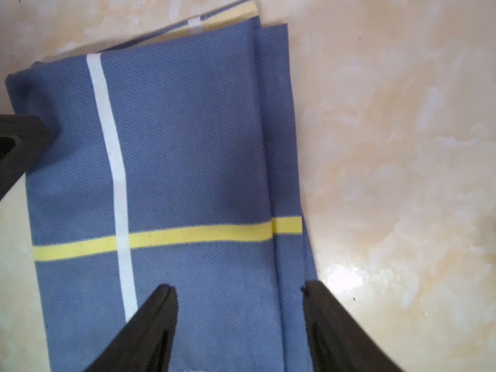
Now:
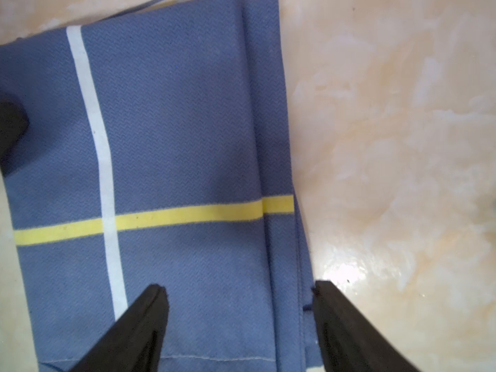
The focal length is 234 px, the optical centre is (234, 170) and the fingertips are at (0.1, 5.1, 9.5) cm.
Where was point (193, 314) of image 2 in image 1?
[203, 330]
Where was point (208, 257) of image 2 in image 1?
[219, 275]
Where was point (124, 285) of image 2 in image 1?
[136, 301]
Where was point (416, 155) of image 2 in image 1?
[419, 179]
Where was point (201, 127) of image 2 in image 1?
[214, 150]
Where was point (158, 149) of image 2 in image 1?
[171, 170]
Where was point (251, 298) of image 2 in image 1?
[260, 316]
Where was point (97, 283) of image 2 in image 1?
[110, 299]
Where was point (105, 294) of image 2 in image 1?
[118, 310]
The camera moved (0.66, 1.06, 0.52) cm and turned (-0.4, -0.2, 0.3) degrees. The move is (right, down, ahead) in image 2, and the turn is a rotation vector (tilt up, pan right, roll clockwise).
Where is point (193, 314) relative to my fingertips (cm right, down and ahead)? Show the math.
In image 1: (203, 330)
Lens distortion: small, but non-square pixels can throw off triangulation
Estimated depth ≈ 13.3 cm
Right of the camera ≈ -2.4 cm
Down from the camera ≈ 7.6 cm
Offset = (right, down, depth) - fingertips = (-2.4, 7.6, 13.3) - (0.1, 5.1, 9.5) = (-2.5, 2.5, 3.8) cm
Would closing now pinch that exact spot? no
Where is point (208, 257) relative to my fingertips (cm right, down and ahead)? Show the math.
In image 1: (219, 275)
Lens distortion: small
With the camera's turn undone = (219, 275) rotated by (0.4, 0.2, -0.3) degrees = (220, 273)
Parallax in y = 273 - 257 = 16 px
Pixels from centre = 273 - 170 = 103 px
Depth = (focal length * move down - pixels from centre * move ahead) / parallax = (234 * 1.06 - 103 * 0.52) / 16 = (248.04 - 53.56) / 16 = 194.48 / 16 = 12.2 cm
Right of the camera ≈ -1.3 cm
Down from the camera ≈ 4.2 cm
Offset = (right, down, depth) - fingertips = (-1.3, 4.2, 12.2) - (0.1, 5.1, 9.5) = (-1.4, -0.9, 2.7) cm
Would closing now pinch that exact spot? no
